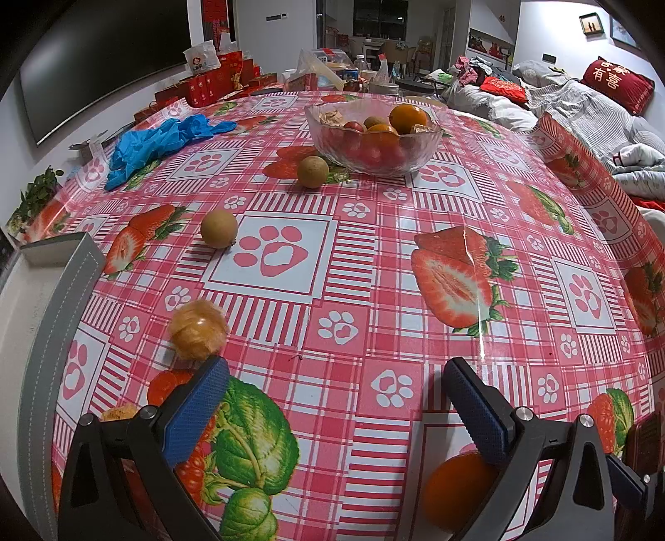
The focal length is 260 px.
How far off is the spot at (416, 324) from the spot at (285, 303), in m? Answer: 0.070 metres.
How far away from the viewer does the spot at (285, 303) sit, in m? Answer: 0.135 metres.
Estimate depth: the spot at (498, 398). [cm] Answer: 7.2 centimetres.
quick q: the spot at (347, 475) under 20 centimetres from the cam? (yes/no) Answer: Yes.
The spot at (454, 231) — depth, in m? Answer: 0.170 metres.
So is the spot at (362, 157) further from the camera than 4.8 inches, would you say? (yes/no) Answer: Yes.
